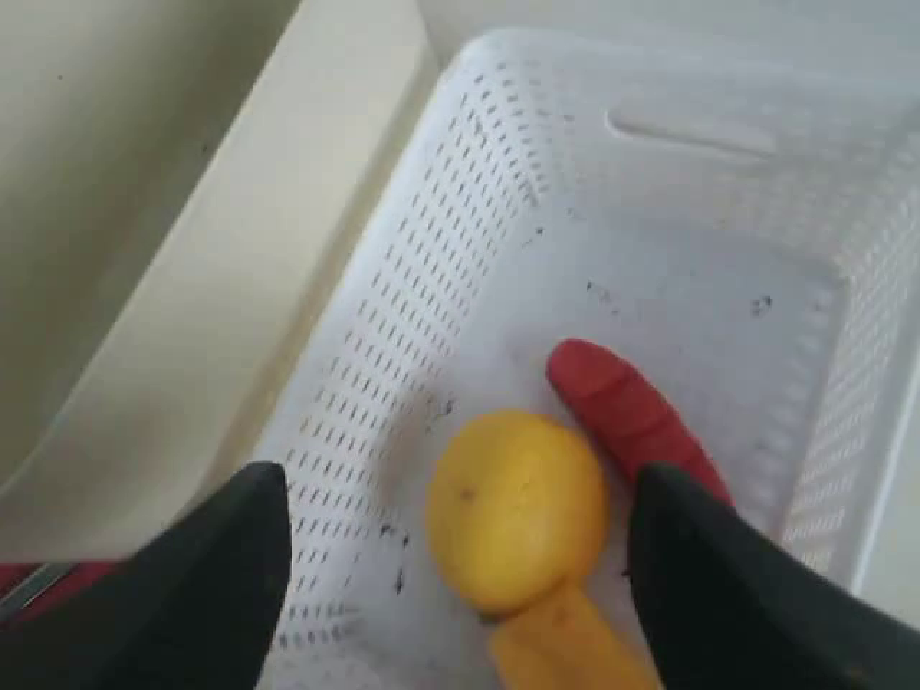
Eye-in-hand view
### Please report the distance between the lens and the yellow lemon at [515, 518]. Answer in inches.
8.0 in.

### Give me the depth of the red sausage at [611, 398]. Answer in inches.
9.2 in.

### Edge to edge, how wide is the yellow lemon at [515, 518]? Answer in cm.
5.7 cm.

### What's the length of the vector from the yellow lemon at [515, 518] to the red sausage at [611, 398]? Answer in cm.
5.6 cm.

